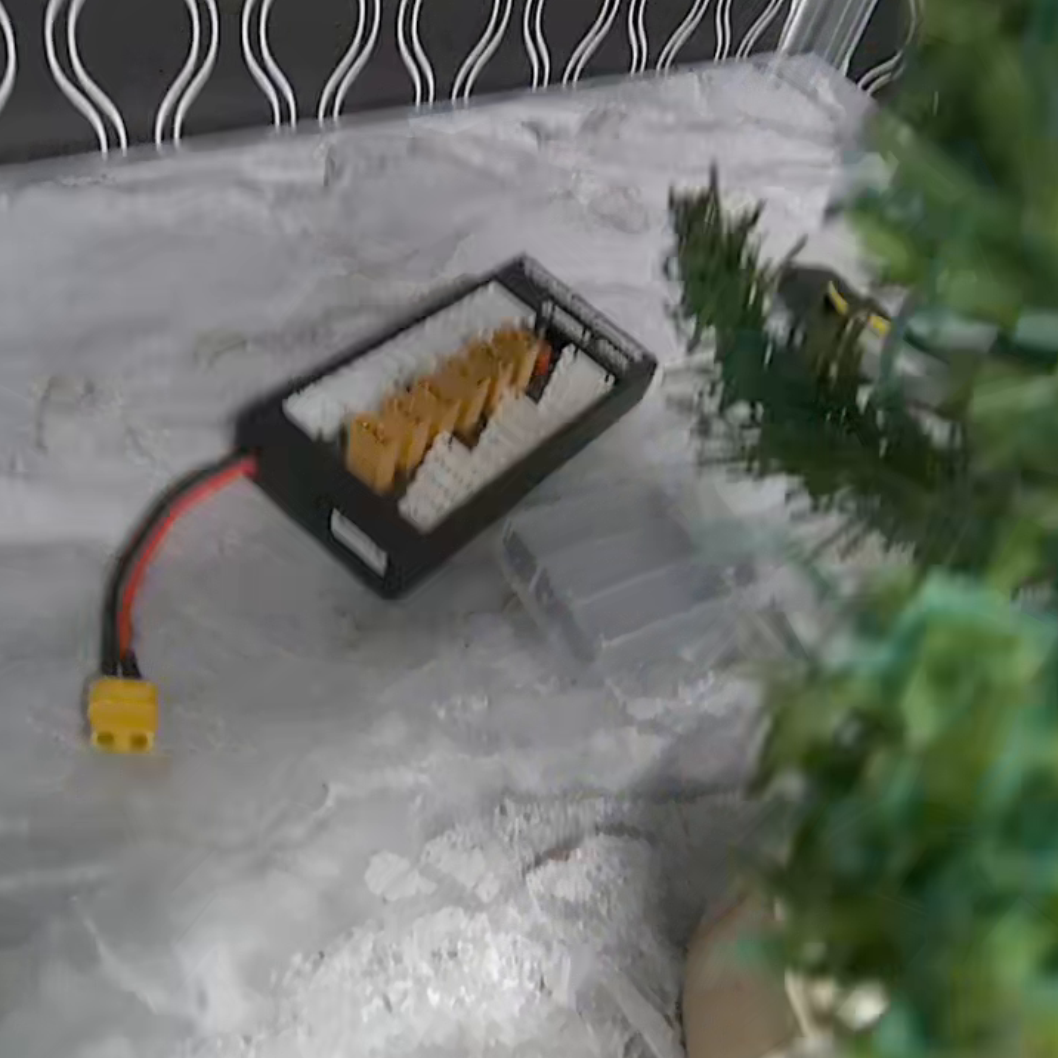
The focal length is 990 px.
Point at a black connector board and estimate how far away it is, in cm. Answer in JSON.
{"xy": [395, 531], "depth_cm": 28.8}
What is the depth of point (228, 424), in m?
0.312
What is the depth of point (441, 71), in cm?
50.2
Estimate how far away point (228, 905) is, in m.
0.227
